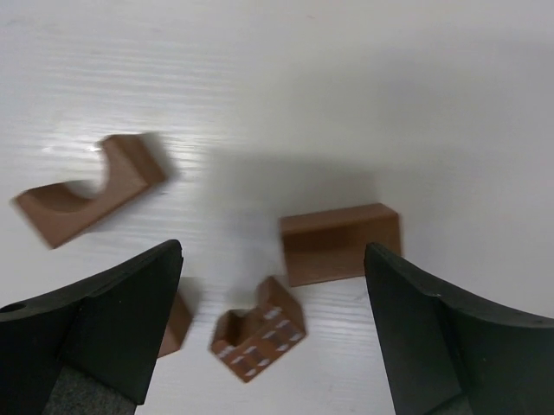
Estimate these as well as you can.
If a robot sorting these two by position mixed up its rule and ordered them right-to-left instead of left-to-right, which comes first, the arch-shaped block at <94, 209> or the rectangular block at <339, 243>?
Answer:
the rectangular block
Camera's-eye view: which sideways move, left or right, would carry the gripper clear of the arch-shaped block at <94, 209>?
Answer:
right
